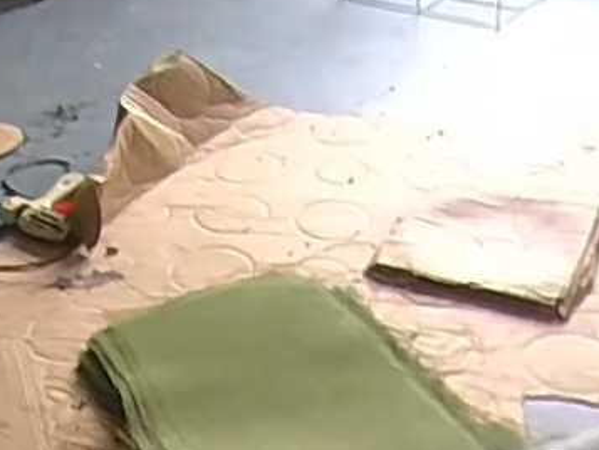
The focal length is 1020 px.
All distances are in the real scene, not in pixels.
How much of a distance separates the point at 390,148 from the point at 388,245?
1.098 ft

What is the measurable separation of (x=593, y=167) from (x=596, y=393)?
591mm

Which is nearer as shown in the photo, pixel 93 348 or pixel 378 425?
pixel 378 425

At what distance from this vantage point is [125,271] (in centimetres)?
149.9

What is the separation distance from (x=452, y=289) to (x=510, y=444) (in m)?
0.29

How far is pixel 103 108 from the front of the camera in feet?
6.32

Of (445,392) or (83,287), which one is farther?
(83,287)

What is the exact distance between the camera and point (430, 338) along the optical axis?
4.433ft

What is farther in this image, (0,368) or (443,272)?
(443,272)

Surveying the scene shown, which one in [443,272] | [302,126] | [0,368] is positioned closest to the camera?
[0,368]

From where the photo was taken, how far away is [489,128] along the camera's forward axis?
6.026ft

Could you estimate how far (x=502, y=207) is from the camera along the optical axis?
162.1 cm

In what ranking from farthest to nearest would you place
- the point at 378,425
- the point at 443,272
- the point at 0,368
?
1. the point at 443,272
2. the point at 0,368
3. the point at 378,425

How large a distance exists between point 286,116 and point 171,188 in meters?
0.28

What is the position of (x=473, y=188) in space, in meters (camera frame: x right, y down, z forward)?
(0.284, -0.059, 1.699)

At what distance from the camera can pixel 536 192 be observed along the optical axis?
65.25 inches

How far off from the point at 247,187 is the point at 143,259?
0.26 m

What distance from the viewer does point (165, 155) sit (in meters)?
1.73

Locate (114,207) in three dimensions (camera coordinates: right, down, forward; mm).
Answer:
(-289, -27, 1589)

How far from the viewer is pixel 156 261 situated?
1.51m

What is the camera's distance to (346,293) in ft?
4.65

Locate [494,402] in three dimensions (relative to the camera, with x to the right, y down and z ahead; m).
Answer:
(0.228, 0.208, 1.236)

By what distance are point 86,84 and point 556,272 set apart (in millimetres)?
1046
